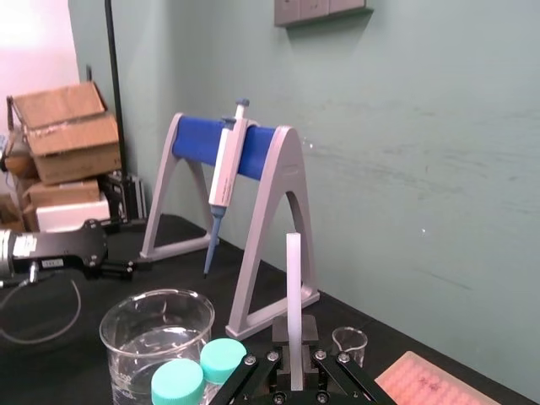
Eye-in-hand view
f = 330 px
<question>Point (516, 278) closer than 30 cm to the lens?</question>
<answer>No.</answer>
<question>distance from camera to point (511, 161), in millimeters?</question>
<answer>551 mm.</answer>
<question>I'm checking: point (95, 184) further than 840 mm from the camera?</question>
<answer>Yes.</answer>
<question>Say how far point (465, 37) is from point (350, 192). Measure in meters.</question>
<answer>0.375 m.</answer>
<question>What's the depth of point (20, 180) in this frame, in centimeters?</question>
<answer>187.2 cm.</answer>
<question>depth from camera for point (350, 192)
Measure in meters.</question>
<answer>0.798 m.</answer>
